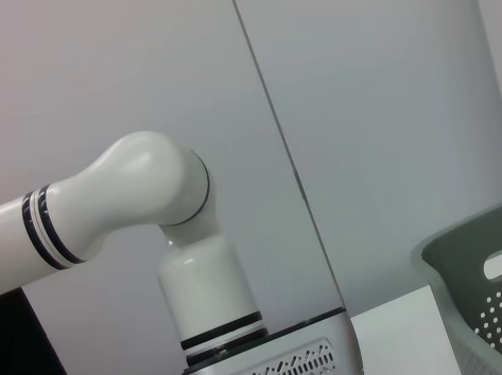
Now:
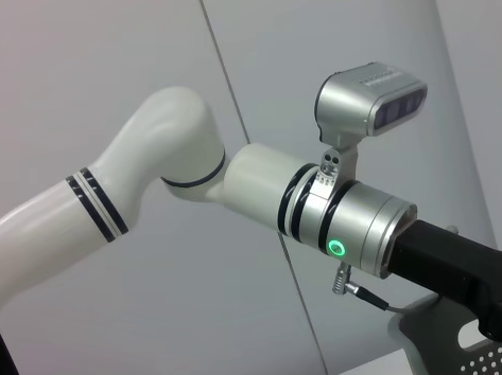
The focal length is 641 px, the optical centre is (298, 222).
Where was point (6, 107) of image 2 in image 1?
[9, 49]
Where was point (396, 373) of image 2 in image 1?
[418, 311]
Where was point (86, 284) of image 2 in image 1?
hidden
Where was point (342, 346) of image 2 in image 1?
[362, 287]
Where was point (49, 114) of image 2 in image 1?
[53, 55]
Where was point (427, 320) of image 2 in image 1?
[451, 250]
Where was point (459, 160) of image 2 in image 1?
[481, 91]
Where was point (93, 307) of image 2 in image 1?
[110, 253]
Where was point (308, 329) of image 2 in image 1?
[327, 271]
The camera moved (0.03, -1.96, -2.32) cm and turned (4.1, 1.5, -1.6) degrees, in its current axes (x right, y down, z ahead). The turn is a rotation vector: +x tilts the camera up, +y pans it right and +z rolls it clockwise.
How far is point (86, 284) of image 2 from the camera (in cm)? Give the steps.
Match in image 1: hidden, so can't triangulate
Estimated depth ≈ 88.4 cm
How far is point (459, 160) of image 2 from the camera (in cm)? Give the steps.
Match in image 1: (481, 91)
Lens distortion: small
Without the rotation = (481, 91) rotated by (-4.1, -1.5, 1.6) degrees = (464, 144)
Shift in y = 144 − 160 = -16 px
Pixels from centre = 144 − 222 = -78 px
Depth = (focal length × move down − pixels from centre × move ahead) / shift = (641 × (-1.96) − (-78) × (-2.32)) / (-16) = (-1256.36 − 180.96) / (-16) = -1437.32 / (-16) = 89.8 cm
